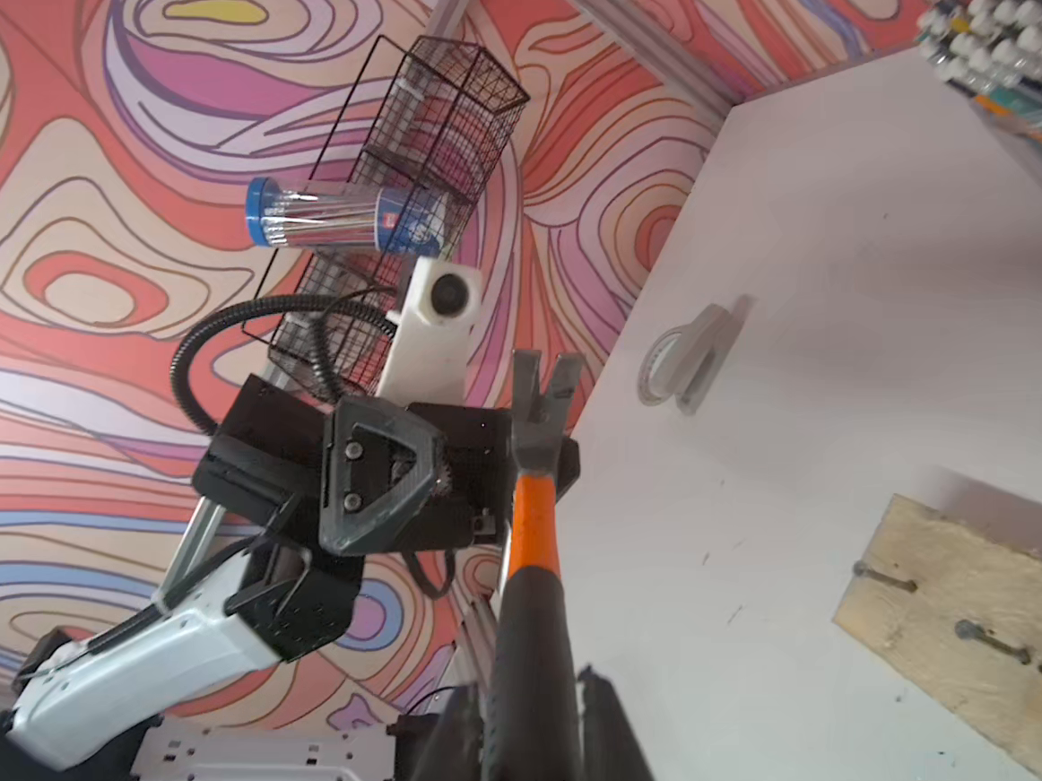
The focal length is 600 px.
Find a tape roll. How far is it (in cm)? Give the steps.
Location: (685, 360)
Edge pixels: (659, 404), (715, 304)
Apparent size = sqrt((715 - 659)^2 + (404 - 304)^2) = 115 px
Actual size ≈ 10.9 cm
Depth = focal length * actual size / apparent size = 600 * 10.9 / 115 = 56.9 cm
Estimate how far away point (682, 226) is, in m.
0.79
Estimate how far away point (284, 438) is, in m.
0.35
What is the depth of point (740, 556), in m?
0.48
